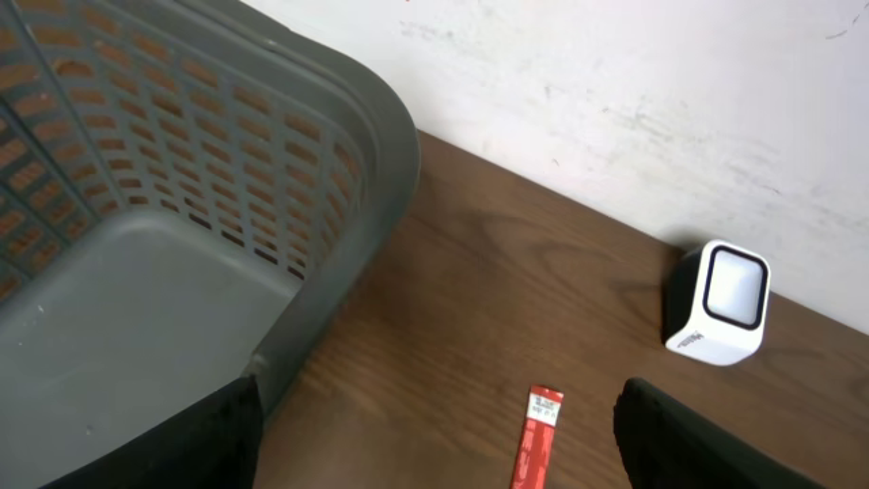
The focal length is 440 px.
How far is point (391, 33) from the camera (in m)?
0.506
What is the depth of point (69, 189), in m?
0.364
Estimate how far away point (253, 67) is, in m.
0.246
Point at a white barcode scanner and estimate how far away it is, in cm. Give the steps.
Pixel: (716, 290)
Edges: (708, 362), (723, 242)
Size in pixels = sqrt((723 - 708)**2 + (362 - 242)**2) = 121 px
Actual size ~ 14.0 cm
Depth = focal length * actual size / size in pixels = 440 * 14.0 / 121 = 50.9 cm
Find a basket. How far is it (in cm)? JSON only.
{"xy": [209, 147], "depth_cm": 32.6}
